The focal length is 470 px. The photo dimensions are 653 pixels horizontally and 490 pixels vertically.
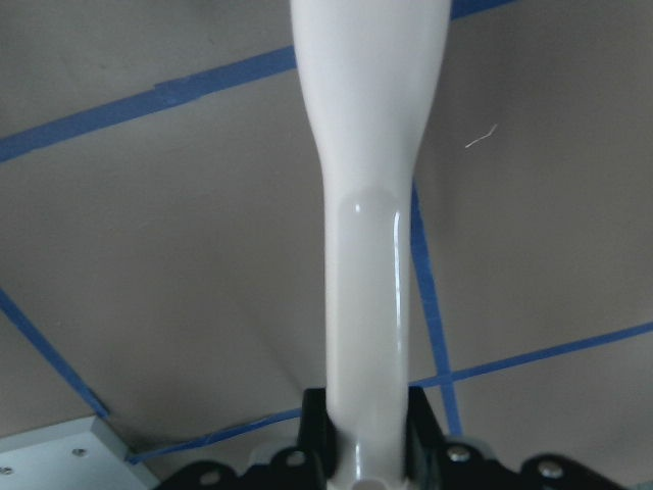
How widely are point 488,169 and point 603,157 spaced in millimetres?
65

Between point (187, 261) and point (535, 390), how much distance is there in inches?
10.81

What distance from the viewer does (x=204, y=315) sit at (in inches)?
11.46

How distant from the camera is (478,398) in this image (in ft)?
1.179

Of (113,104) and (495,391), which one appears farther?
(495,391)

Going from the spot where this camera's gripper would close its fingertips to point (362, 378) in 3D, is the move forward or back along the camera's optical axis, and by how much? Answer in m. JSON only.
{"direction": "back", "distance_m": 0.028}

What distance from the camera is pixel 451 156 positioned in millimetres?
247

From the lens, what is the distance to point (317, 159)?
0.239 metres

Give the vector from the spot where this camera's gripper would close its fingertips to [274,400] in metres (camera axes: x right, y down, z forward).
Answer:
(-0.050, 0.054, 0.183)

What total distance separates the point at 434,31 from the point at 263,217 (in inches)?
6.00

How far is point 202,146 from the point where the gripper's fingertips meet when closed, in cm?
14.7

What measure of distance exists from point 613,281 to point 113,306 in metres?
0.316

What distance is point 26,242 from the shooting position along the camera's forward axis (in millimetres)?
250

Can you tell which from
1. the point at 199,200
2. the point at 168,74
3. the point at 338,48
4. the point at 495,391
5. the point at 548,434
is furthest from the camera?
the point at 548,434

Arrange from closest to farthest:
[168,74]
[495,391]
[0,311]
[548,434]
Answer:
1. [168,74]
2. [0,311]
3. [495,391]
4. [548,434]

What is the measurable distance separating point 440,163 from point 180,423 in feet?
0.854

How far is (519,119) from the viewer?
0.239 m

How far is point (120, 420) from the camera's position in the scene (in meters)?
0.339

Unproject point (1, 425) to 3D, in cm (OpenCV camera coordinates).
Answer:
(-22.9, 12.5, 32.9)

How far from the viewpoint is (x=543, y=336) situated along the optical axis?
1.082ft

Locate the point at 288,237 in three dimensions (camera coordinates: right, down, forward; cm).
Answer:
(-2.2, -0.5, 26.5)

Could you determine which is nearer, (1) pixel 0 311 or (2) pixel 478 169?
(2) pixel 478 169

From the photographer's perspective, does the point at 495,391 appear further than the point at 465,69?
Yes

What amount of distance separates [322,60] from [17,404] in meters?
0.326

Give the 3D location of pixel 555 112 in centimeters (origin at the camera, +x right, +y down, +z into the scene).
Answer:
(11.5, -6.8, 23.9)

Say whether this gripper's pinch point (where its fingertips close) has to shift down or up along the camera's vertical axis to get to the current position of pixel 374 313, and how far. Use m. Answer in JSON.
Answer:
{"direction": "up", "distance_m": 0.039}

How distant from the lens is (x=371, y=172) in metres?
0.125
